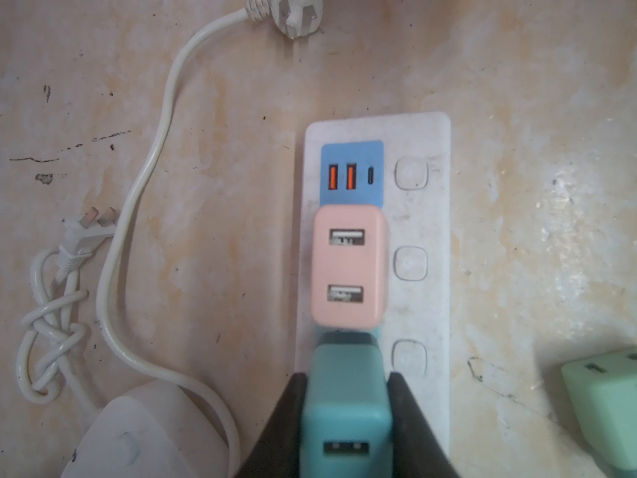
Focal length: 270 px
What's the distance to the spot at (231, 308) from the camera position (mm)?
About 194 millimetres
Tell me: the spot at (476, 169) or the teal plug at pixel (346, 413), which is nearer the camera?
The teal plug at pixel (346, 413)
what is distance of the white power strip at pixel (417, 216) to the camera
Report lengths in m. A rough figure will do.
About 0.13 metres
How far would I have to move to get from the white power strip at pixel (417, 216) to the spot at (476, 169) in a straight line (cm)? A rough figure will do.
About 5 centimetres
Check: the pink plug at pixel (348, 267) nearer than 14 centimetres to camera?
Yes
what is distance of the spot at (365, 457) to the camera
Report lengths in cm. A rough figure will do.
About 7 centimetres
